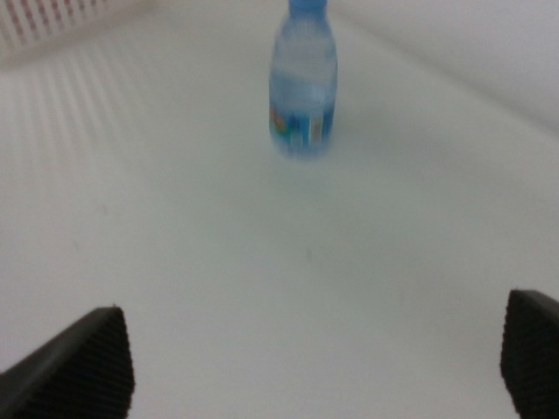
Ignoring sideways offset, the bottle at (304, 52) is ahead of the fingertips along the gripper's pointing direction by 37 centimetres.
